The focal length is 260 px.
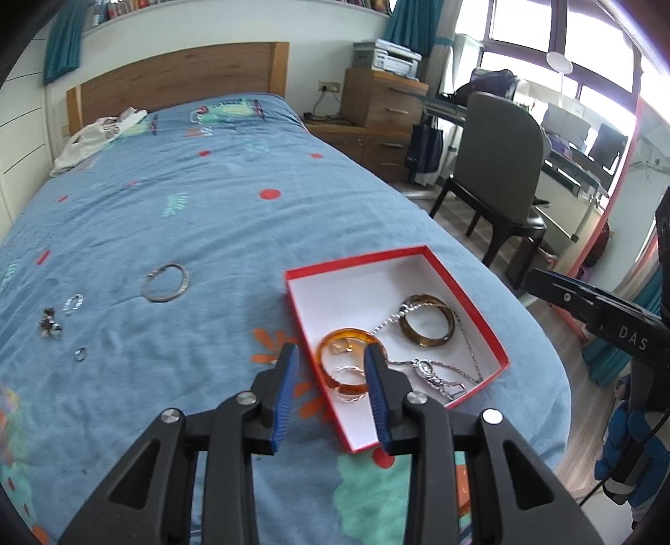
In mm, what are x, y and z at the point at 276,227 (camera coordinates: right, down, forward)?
(-90, -89, 408)

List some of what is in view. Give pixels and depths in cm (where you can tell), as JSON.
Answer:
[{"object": "thin rose-coloured ring-shaped bangle", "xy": [351, 398]}, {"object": "blue printed bedspread", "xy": [217, 218], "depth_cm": 41.6}, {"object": "small clear ring", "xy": [73, 304]}, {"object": "thin silver metal bangle", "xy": [166, 283]}, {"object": "glossy translucent orange bangle", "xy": [335, 339]}, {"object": "little silver ring", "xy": [80, 354]}]

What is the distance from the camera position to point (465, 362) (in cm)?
27.1

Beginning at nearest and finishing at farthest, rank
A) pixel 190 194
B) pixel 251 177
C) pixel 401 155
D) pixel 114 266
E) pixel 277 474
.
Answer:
pixel 277 474, pixel 114 266, pixel 190 194, pixel 251 177, pixel 401 155

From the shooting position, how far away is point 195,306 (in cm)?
28.0

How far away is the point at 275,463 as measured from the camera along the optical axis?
181 mm

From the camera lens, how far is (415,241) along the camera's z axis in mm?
431

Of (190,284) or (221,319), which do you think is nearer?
(221,319)

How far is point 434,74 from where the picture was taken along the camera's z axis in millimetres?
1320

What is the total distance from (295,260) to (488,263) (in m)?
0.879

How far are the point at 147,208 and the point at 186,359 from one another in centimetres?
38.1

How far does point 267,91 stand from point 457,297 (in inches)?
68.59

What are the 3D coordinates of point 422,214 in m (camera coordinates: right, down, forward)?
(0.201, -0.150, 0.530)

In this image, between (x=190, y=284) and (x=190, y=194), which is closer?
(x=190, y=284)

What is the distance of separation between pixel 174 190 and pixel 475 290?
0.634 metres

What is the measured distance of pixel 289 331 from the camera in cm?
27.6

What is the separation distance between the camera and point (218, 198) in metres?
0.469

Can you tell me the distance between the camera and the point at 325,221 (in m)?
0.432
